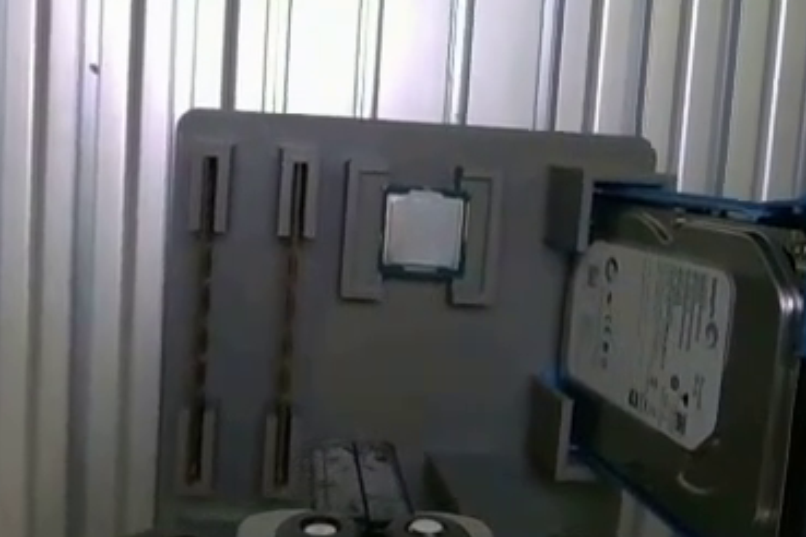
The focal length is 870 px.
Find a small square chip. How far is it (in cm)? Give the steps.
Position in the image: (420, 232)
Edges: (421, 273), (426, 191)
Apparent span = sqrt((426 - 421)**2 + (273 - 191)**2) = 82 px
True span ~ 3.5 cm
Depth = focal length * true span / apparent span = 870 * 3.5 / 82 = 37.1 cm
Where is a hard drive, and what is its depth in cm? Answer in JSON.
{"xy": [686, 350], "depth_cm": 27.6}
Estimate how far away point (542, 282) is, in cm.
37.3
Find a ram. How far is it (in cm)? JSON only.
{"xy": [289, 319], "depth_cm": 36.7}
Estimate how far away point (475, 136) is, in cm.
36.7
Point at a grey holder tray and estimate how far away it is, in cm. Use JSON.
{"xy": [503, 450], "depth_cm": 38.0}
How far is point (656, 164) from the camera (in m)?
0.38
